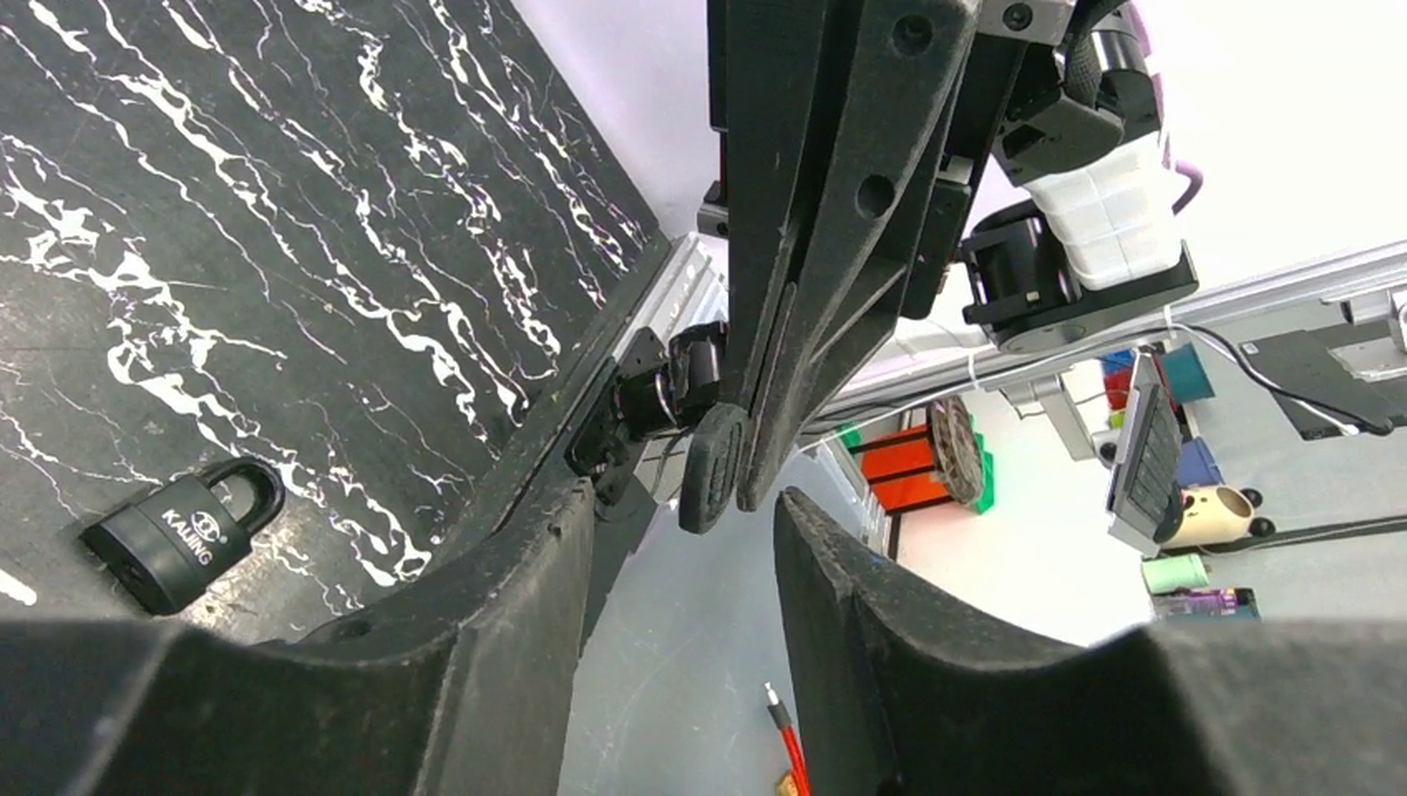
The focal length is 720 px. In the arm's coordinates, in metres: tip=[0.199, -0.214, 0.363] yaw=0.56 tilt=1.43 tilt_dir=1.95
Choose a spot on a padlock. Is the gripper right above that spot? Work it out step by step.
Padlock: at (168, 543)
Where the gripper would land: (679, 489)
Offset right in the image ≈ 0.007 m, ignoring height (the point only appears left of the landing spot because of the viewpoint)
Offset up in the image ≈ 0.043 m, ignoring height (the point only appears below the landing spot because of the viewpoint)
Image right, in the arm's axes = (cos(yaw), sin(yaw)) = (cos(0.56), sin(0.56)) = (0.847, 0.531)
Image up, in the arm's axes = (-sin(yaw), cos(yaw)) = (-0.531, 0.847)
Move = offset right × image right + offset up × image up = 0.007 × (0.847, 0.531) + 0.043 × (-0.531, 0.847) = (-0.017, 0.040) m
Goal = tip + move = (0.199, -0.214) + (-0.017, 0.040) = (0.182, -0.174) m
Distance to move = √((-0.017)² + 0.040²) = 0.043 m
Lined up (within 0.02 m)? 0.043 ≥ 0.02, so no
